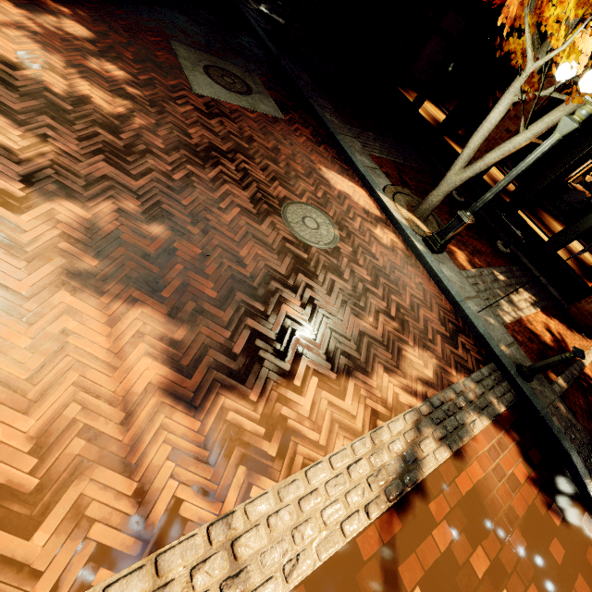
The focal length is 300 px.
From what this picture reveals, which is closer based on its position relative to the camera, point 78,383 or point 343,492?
point 78,383

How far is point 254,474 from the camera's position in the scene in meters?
2.36

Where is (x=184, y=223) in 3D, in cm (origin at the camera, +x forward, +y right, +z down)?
(354, -133, -87)

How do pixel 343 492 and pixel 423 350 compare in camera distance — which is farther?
pixel 423 350

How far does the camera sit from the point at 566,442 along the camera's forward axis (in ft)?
13.9

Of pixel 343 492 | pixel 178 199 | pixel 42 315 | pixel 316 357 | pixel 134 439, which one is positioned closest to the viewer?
pixel 134 439

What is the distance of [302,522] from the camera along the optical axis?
231 cm

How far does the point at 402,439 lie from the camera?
10.4 ft

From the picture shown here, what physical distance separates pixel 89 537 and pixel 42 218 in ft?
8.68

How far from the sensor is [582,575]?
10.6ft

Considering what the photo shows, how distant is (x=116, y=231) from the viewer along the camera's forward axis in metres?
3.05

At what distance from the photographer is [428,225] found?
21.5 ft

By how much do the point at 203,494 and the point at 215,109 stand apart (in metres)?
5.97

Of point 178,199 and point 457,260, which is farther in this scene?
point 457,260

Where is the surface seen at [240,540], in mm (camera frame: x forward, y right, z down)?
(2074, -392, 1714)

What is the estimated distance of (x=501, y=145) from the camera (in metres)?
5.25

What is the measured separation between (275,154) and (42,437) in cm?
521

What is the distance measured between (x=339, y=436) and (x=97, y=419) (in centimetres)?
205

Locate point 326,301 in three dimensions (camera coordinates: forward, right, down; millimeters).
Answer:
(3887, 407, 67)

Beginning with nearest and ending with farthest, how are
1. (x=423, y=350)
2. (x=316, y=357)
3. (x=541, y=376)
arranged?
(x=316, y=357) → (x=423, y=350) → (x=541, y=376)

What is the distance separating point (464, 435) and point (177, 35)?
9.36m

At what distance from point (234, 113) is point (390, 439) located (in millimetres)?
6093

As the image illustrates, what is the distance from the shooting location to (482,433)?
379 centimetres
